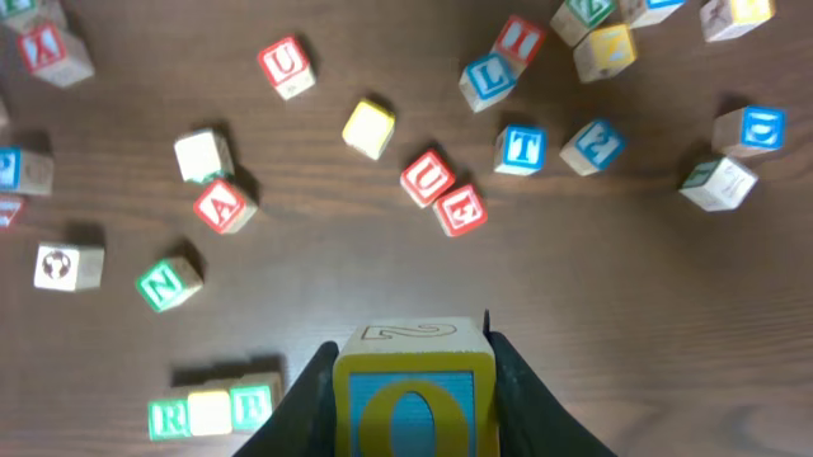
will need to grip the red-lettered cube seen at (427,178), how wide is it Approx. 33 millimetres.
Determine the physical width of the block seen at (283,59). Approx. 34 millimetres.
How long would a straight line from the block seen at (283,59) to the red-lettered cube seen at (427,178) be? Approx. 141 millimetres.
